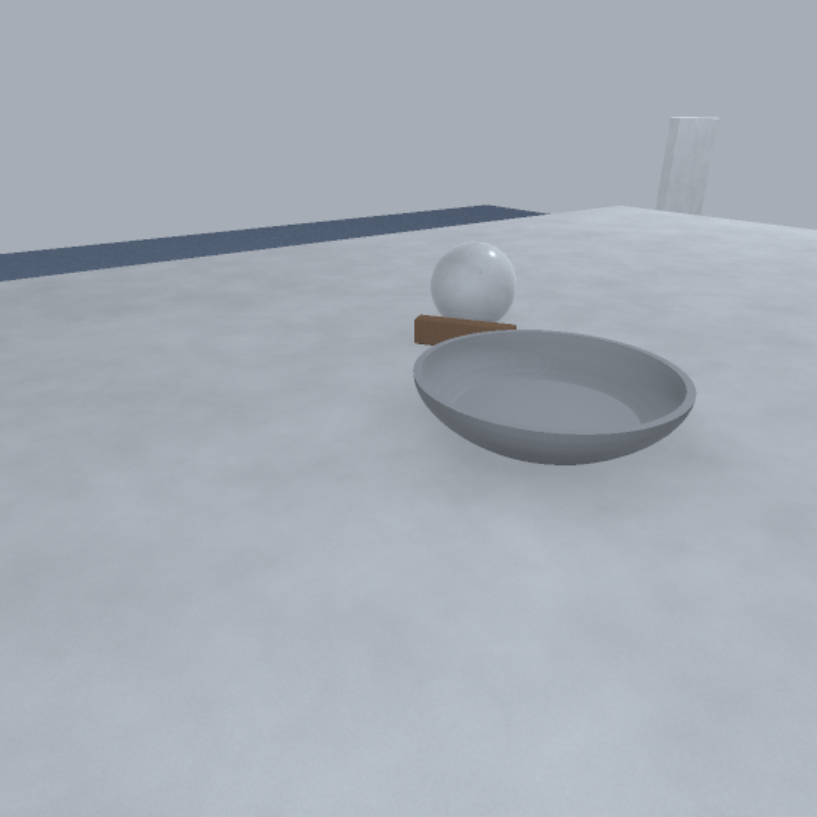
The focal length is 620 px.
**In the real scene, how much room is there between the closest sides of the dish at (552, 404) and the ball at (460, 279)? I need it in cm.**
6

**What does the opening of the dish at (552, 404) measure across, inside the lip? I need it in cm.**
14

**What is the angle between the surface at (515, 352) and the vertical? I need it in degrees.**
34

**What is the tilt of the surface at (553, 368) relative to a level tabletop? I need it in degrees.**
43

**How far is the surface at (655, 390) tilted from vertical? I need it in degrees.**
37

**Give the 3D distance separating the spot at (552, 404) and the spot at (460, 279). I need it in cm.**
14

